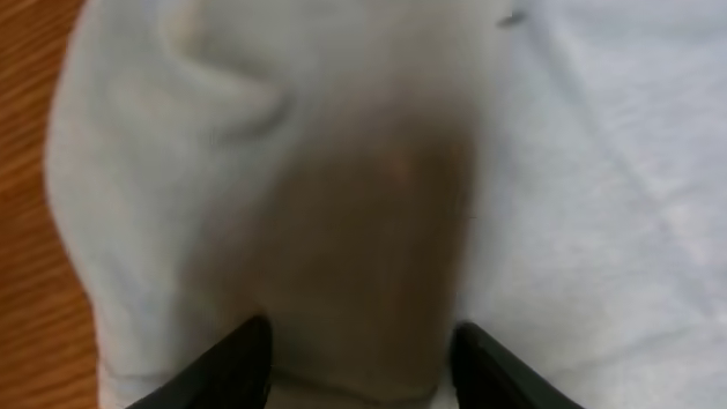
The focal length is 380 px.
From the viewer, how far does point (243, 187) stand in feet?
0.341

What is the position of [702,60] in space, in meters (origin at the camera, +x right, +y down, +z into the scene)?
(0.077, -0.033, 0.084)

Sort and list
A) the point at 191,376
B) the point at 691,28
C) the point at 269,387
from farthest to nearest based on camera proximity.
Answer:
the point at 269,387 → the point at 691,28 → the point at 191,376

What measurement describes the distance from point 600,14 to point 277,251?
99 mm

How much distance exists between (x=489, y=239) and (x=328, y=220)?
42 mm

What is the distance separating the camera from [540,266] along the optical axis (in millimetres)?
94

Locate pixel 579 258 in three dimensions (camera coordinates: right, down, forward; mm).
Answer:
(54, 13, 93)

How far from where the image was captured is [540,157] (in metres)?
0.092

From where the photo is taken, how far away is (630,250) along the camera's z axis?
91 mm

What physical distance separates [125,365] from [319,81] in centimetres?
10.4

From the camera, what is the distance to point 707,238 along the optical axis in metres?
0.088

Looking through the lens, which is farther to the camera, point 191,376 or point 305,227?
point 305,227

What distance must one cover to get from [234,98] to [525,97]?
75mm

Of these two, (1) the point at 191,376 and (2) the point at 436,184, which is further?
(2) the point at 436,184

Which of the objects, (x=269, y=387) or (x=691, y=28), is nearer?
(x=691, y=28)

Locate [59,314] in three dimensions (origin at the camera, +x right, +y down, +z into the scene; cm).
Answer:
(-9.6, 3.5, 11.8)

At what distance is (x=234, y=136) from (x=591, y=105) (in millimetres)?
91

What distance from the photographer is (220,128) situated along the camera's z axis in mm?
104

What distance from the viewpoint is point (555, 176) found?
0.300ft

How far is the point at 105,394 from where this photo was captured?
0.117 m

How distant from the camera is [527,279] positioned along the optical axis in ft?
0.312

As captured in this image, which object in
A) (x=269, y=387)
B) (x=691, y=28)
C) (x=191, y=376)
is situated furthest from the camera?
(x=269, y=387)

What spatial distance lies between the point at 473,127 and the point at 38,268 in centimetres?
13.8
